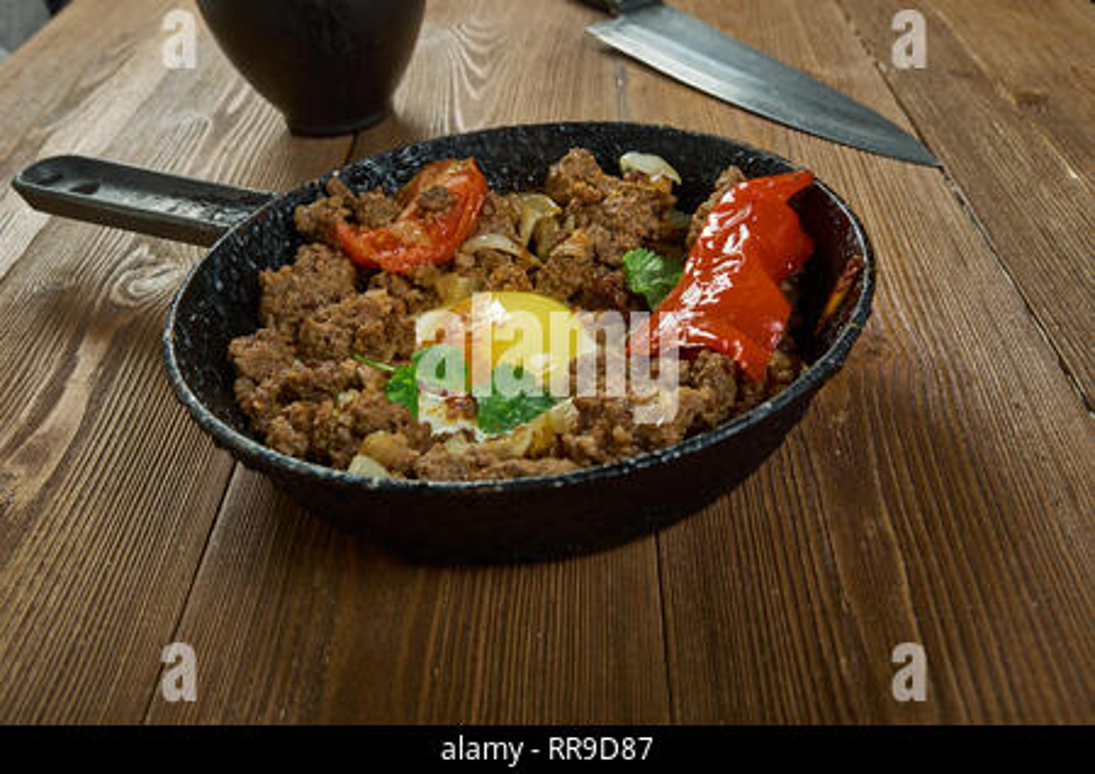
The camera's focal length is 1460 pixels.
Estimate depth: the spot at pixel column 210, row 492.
448 millimeters
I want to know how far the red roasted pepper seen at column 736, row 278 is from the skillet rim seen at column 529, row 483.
116 millimeters
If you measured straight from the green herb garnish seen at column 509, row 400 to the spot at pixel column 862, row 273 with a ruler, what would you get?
108 millimeters
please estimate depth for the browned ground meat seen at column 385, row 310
466 millimeters
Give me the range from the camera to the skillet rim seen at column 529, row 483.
360 millimeters
